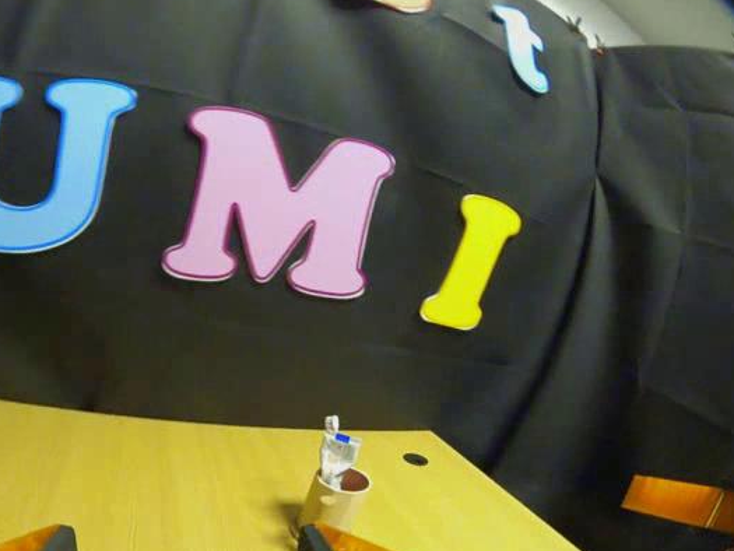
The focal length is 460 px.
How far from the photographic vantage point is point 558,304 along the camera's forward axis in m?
1.031

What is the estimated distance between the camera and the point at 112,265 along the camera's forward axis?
601 millimetres

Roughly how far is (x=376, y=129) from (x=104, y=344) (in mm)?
624

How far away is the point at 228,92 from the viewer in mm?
619

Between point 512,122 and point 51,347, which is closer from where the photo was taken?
point 51,347

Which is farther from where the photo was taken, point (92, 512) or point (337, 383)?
point (337, 383)

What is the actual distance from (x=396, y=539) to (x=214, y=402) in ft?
1.413

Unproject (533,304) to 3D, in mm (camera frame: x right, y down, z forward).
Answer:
(397, 60, 1002)

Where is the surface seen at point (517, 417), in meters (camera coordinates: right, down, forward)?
(0.410, 0.372, 1.048)

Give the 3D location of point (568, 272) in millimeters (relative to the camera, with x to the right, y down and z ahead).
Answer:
(505, -27, 1025)

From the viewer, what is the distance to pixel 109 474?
0.508 meters

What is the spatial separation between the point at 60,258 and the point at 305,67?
525 mm

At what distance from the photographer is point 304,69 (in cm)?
66.0

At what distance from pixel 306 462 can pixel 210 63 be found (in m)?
0.779

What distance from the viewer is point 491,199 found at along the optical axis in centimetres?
86.8

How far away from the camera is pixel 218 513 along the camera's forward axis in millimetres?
510

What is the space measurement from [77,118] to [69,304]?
33.9cm

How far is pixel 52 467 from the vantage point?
0.466 metres

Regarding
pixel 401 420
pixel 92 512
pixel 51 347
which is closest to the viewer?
pixel 92 512

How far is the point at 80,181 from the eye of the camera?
0.544 m

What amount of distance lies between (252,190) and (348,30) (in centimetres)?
37.1

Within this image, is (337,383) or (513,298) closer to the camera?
(337,383)

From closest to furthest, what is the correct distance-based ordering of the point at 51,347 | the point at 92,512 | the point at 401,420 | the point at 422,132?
the point at 92,512
the point at 51,347
the point at 422,132
the point at 401,420
